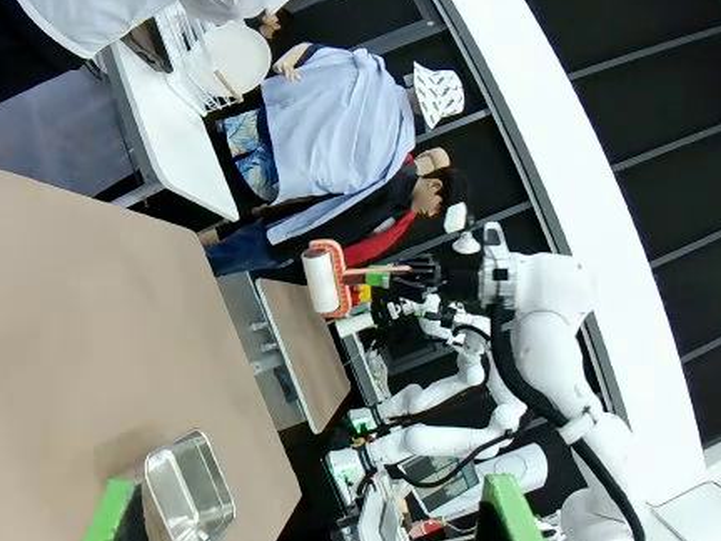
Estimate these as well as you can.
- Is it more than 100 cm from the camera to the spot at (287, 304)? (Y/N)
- Y.
